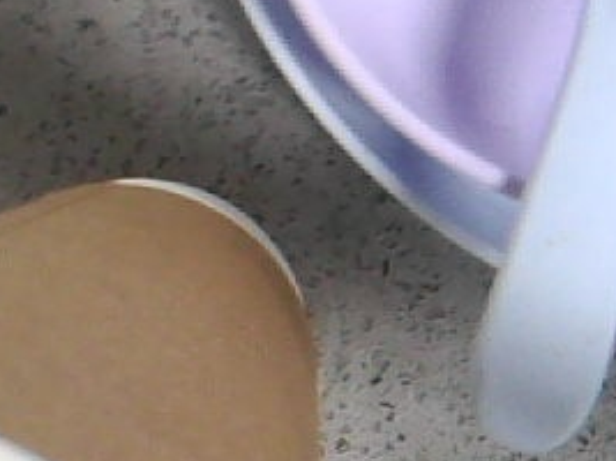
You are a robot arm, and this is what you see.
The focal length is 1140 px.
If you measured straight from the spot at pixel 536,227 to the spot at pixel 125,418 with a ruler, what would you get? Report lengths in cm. 8.7 centimetres
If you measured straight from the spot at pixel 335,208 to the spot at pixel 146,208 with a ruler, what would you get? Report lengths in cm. 5.4 centimetres
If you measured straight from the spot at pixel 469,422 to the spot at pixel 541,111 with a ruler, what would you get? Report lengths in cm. 7.0 centimetres
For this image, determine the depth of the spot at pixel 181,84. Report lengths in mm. 233 millimetres
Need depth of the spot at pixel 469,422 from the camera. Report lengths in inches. 8.8 inches
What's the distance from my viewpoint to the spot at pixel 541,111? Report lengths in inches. 7.3 inches
